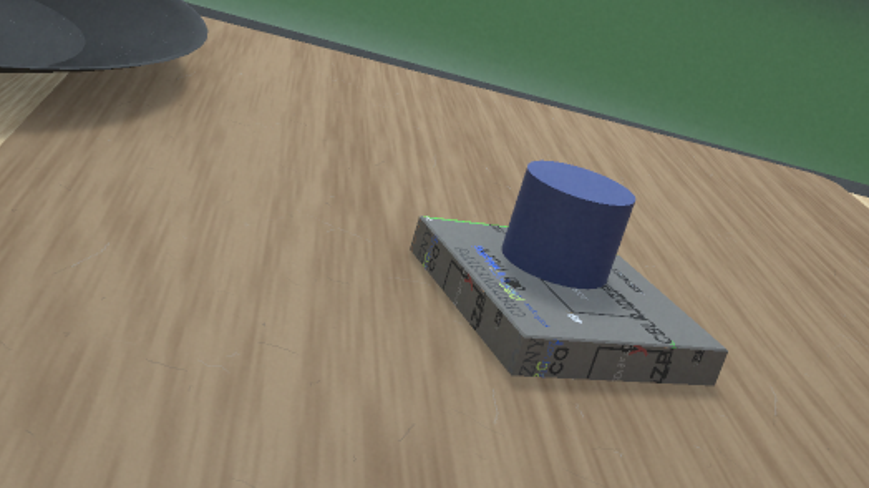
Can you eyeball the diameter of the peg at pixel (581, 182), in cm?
about 3.1 cm

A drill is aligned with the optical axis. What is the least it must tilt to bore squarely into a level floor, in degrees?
about 70°

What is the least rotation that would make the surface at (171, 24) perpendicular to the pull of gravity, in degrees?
about 22°

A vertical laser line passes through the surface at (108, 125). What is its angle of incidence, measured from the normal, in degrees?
about 0°

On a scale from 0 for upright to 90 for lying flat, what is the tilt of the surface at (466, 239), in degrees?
about 90°

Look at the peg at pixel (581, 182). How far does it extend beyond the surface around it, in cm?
about 2.5 cm

